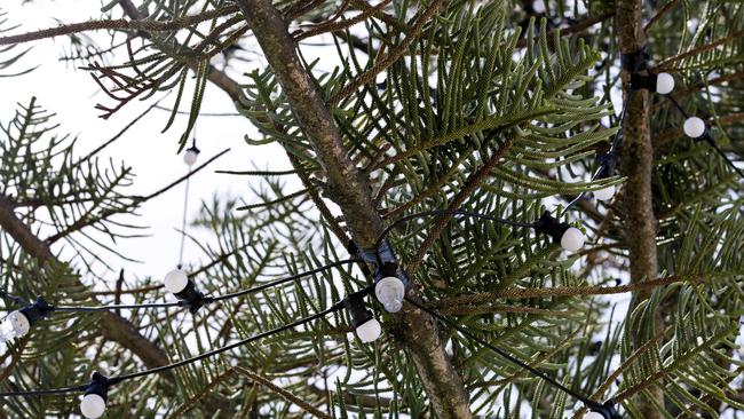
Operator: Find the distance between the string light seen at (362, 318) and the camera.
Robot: Roughly 248cm from the viewpoint.
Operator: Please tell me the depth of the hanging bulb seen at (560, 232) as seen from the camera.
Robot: Close to 255cm.
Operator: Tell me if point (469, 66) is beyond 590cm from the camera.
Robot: No
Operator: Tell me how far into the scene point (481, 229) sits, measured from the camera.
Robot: It's 271cm away.
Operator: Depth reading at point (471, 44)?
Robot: Its depth is about 247cm.
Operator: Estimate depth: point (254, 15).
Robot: 241cm or so.
